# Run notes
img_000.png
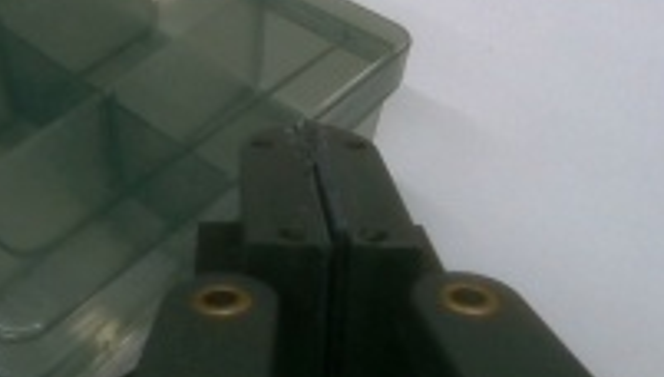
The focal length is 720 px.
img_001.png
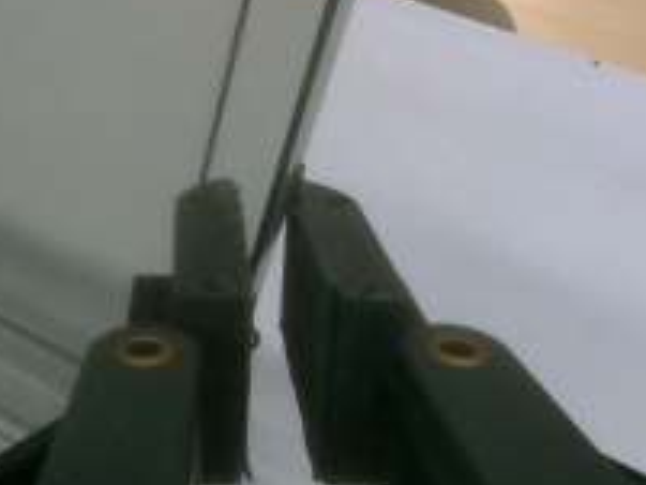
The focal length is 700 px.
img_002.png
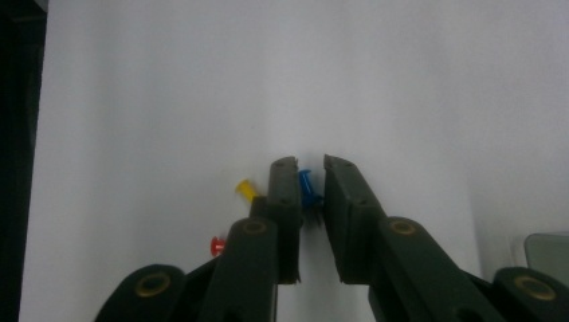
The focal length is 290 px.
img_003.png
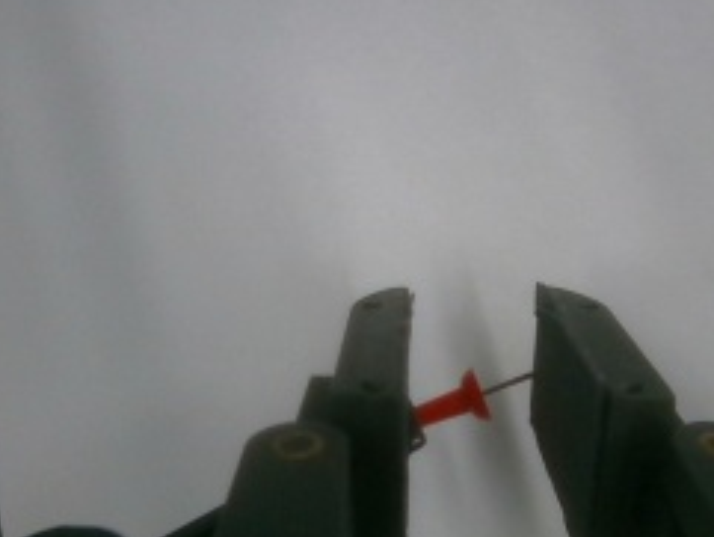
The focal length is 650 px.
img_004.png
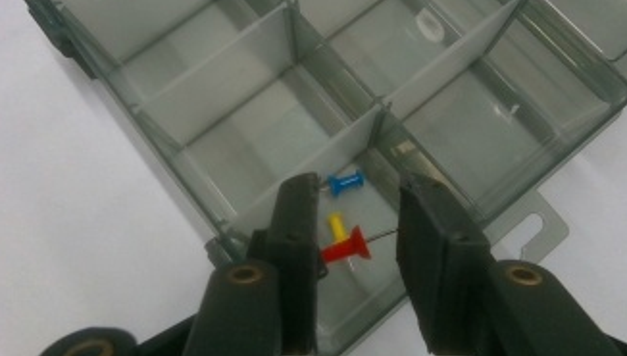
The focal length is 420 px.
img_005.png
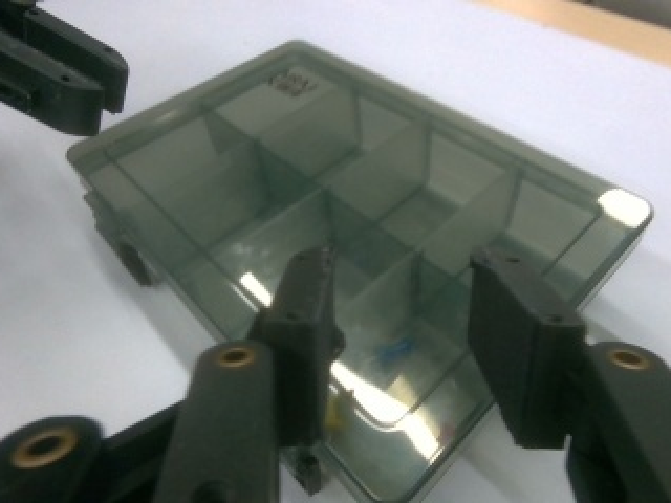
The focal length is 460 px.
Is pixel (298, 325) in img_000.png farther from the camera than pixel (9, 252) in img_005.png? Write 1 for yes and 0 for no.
0
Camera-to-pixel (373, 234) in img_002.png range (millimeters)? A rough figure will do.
Approximately 67 mm
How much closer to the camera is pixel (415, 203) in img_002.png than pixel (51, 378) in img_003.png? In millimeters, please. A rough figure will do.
33 mm
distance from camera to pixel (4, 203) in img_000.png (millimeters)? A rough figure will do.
Approximately 160 mm
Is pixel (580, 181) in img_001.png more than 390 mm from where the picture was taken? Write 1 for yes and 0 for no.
0
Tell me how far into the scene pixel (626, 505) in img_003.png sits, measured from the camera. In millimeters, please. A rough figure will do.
Approximately 69 mm
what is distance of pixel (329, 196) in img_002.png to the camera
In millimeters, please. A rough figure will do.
Approximately 88 mm
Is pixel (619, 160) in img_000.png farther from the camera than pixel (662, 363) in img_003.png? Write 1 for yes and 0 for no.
1
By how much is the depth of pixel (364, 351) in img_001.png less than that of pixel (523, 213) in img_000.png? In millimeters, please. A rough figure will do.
145 mm
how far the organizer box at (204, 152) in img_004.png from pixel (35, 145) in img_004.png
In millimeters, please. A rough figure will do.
Approximately 74 mm
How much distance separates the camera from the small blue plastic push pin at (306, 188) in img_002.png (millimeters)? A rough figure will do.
Approximately 100 mm
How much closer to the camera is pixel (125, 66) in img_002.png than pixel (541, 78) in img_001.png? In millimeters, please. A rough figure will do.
106 mm
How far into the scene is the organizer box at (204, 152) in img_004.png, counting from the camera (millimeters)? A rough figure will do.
Approximately 172 mm
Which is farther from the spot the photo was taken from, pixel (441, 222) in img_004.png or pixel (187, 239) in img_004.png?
Pixel (187, 239) in img_004.png
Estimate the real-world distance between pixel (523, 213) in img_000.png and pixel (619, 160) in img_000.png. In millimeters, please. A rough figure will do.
Approximately 42 mm
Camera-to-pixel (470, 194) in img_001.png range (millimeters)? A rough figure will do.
Approximately 208 mm
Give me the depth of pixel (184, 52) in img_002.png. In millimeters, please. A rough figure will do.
Approximately 122 mm
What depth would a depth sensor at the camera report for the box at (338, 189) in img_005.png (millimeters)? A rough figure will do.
Approximately 185 mm
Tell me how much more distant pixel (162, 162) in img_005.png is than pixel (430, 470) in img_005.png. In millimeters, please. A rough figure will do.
Approximately 124 mm
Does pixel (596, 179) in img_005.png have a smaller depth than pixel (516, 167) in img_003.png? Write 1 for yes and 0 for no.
0
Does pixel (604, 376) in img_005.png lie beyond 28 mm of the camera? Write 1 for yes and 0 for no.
1
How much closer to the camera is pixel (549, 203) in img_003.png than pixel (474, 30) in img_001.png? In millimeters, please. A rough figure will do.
99 mm
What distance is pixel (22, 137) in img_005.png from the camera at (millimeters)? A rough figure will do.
Approximately 301 mm
